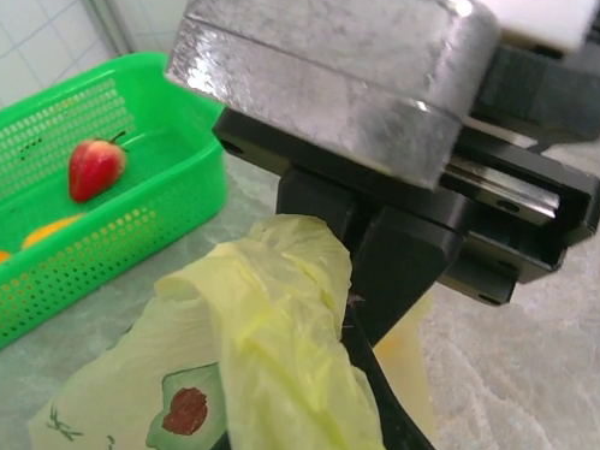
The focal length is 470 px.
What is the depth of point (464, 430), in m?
0.293
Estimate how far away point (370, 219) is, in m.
0.120
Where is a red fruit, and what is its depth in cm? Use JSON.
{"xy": [96, 164], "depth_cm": 50.3}
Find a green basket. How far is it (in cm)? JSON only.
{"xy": [0, 167], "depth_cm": 52.6}
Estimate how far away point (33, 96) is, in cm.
52.7
